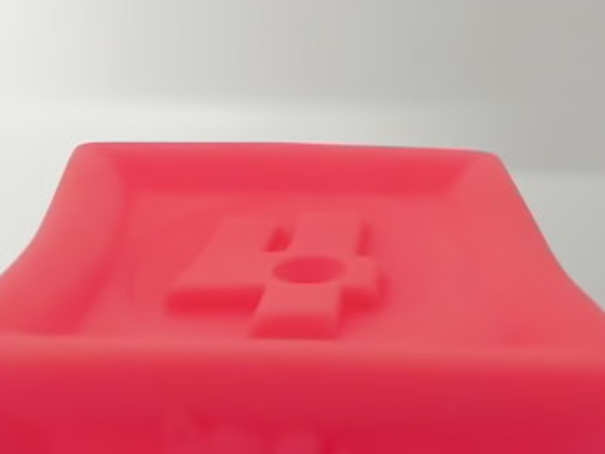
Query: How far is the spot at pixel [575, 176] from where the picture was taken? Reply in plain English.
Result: Approximately 23.3 cm.
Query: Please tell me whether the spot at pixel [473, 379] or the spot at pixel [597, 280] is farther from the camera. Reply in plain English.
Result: Probably the spot at pixel [597, 280].
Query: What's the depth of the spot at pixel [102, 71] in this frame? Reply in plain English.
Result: That's 22.4 cm.
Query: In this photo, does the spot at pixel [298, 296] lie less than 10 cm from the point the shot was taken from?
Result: yes
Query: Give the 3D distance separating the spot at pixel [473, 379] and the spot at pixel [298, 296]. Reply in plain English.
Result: Around 1.6 cm.
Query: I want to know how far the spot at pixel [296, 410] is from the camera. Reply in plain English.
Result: Around 6.9 cm.
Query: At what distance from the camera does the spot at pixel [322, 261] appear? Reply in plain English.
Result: Its depth is about 8.4 cm.
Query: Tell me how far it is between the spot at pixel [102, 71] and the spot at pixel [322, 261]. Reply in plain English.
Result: They're about 15.5 cm apart.
